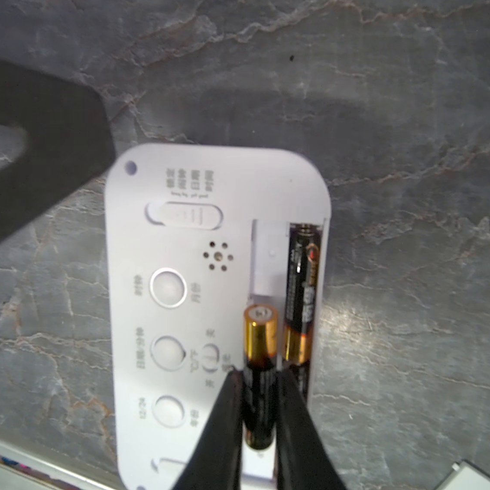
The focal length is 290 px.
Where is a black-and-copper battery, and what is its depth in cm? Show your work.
Position in the image: (261, 316)
Edge pixels: (258, 449), (261, 304)
Size in the image = √((261 - 258)² + (449 - 304)²) = 145 px
Physical size ≈ 4.2 cm
Distance = focal length × physical size / size in the image = 290 × 4.2 / 145 = 8.4 cm
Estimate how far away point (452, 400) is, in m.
0.141
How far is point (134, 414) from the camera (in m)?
0.111
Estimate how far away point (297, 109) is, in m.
0.128
